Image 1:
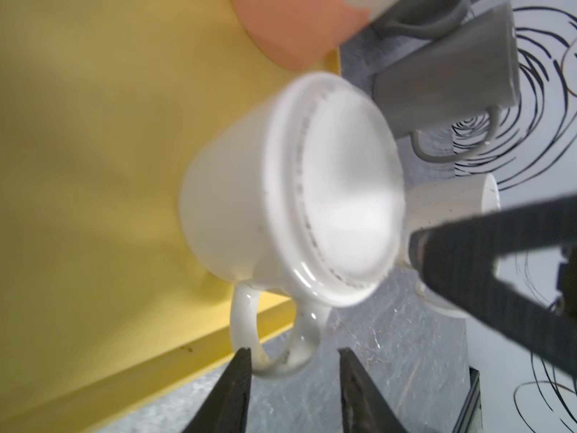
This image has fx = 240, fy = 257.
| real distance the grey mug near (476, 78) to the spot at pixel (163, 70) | 0.235 metres |
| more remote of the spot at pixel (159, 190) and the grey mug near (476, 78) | the grey mug near (476, 78) |
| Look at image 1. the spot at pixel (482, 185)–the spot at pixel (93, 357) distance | 0.267 metres |
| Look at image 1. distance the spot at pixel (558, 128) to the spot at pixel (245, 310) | 0.596 metres |
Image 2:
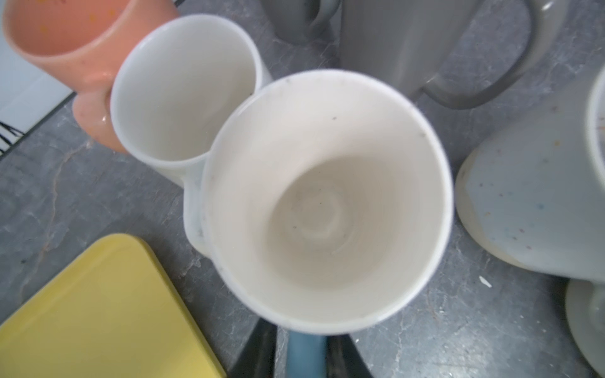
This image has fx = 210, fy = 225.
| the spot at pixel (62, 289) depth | 0.176 metres |
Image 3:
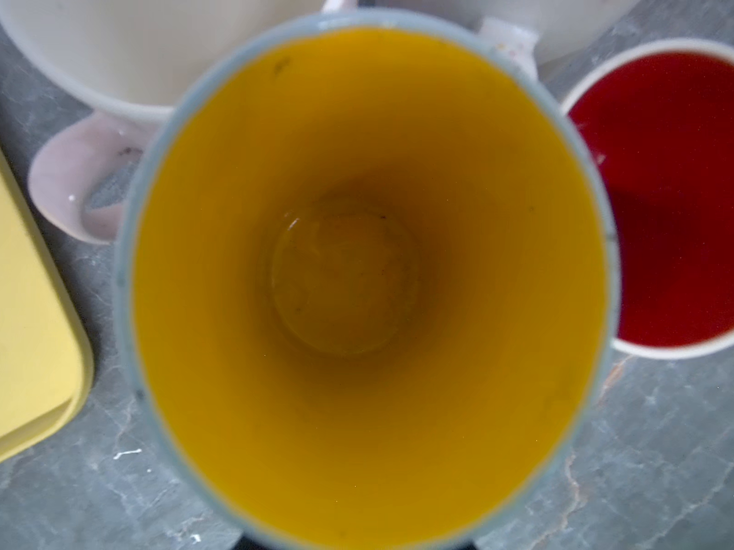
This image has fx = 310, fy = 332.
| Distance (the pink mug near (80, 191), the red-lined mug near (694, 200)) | 0.199 metres |
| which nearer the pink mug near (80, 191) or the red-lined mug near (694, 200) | the pink mug |
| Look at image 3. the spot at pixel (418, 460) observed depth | 0.068 metres |
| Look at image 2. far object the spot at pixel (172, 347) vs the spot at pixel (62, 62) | the spot at pixel (172, 347) |
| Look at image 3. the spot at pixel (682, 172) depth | 0.114 metres |
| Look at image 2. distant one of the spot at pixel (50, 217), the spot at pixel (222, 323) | the spot at pixel (50, 217) |
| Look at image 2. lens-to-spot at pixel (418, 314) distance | 0.149 metres |
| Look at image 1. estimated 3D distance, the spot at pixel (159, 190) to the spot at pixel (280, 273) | 0.077 metres |
